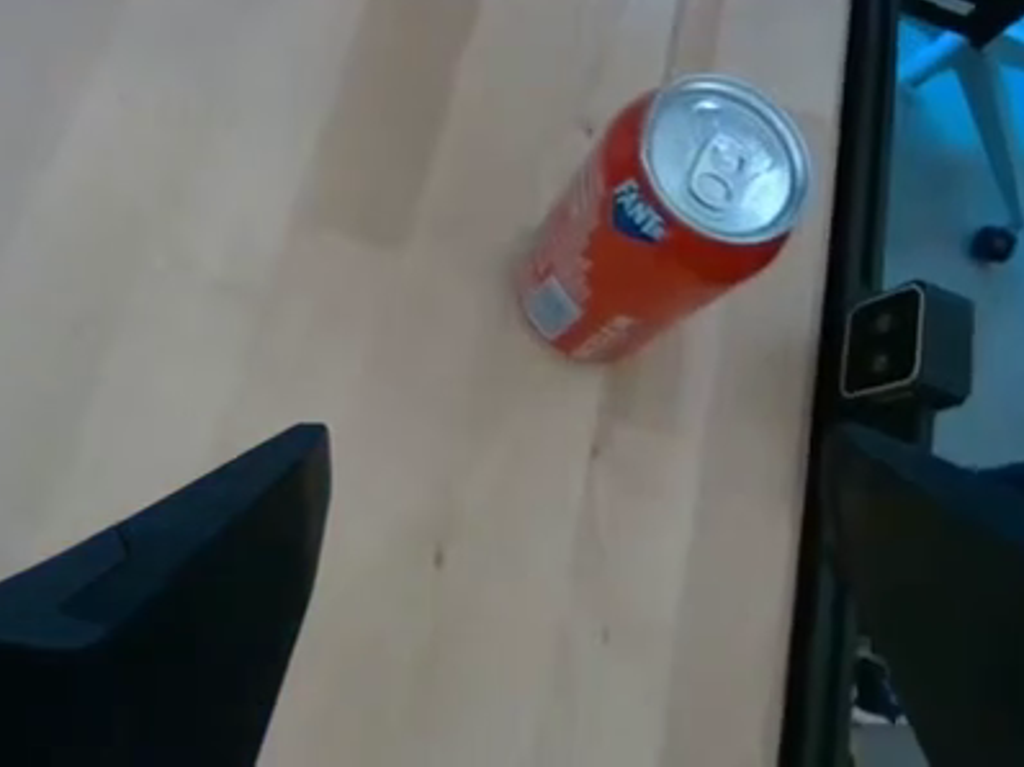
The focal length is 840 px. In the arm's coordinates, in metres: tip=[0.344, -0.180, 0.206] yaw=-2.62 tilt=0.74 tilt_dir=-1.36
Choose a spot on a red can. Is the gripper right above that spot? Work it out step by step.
Red can: at (675, 214)
Going straight down, the gripper lands at: (366, 559)
Error right in the picture: about 0.066 m
Error up in the picture: about 0.085 m
Picture right, in the arm's axes = (cos(yaw), sin(yaw)) = (cos(-2.62), sin(-2.62)) = (-0.867, -0.498)
Picture up, in the arm's axes = (-sin(yaw), cos(yaw)) = (0.498, -0.867)
Move = error right * picture right + error up * picture up = 0.066 * (-0.867, -0.498) + 0.085 * (0.498, -0.867) = (-0.015, -0.107) m
New position = tip + move = (0.344, -0.180) + (-0.015, -0.107) = (0.329, -0.287) m
Distance to move = sqrt((-0.015)^2 + (-0.107)^2) = 0.108 m
Lined up (within 0.02 m)? 0.108 >= 0.02, so no
